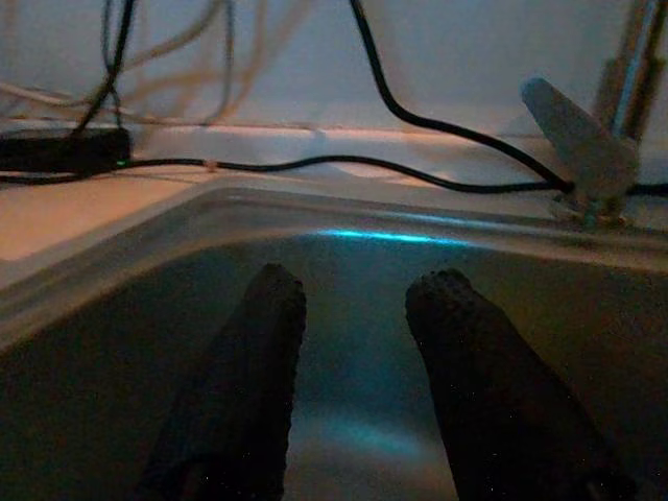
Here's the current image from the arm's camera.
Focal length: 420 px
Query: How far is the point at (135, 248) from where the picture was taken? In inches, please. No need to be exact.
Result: About 9 inches
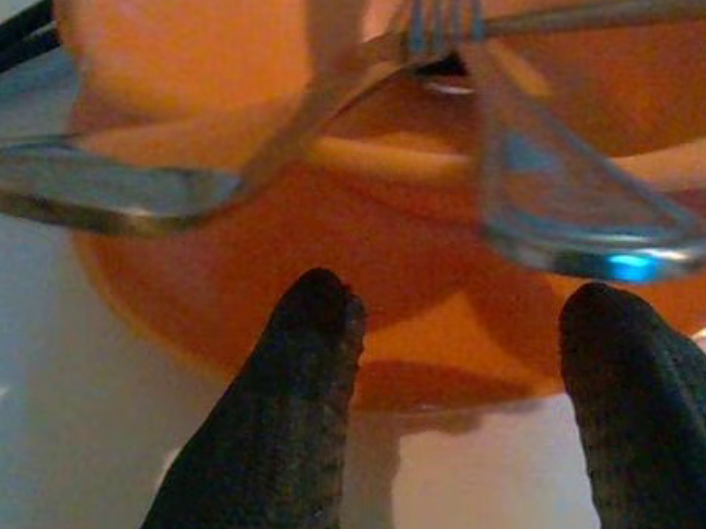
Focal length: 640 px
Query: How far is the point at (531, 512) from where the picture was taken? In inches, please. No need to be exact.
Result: About 4 inches
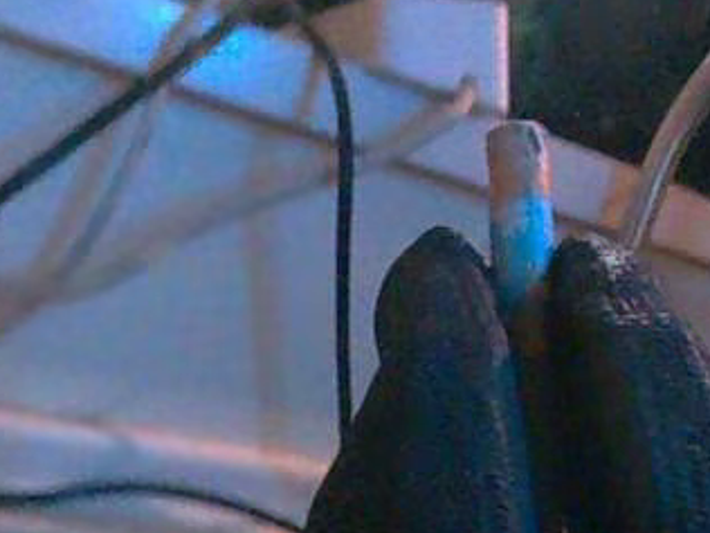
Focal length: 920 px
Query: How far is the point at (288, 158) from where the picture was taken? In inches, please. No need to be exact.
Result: About 17 inches
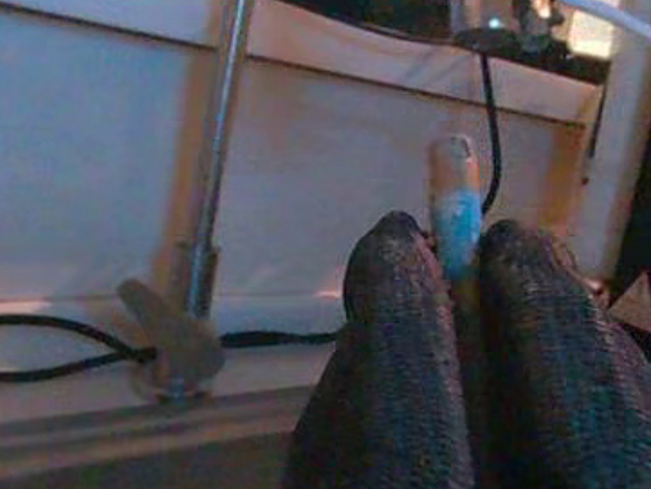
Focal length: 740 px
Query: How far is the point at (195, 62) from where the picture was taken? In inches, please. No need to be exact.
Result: About 18 inches
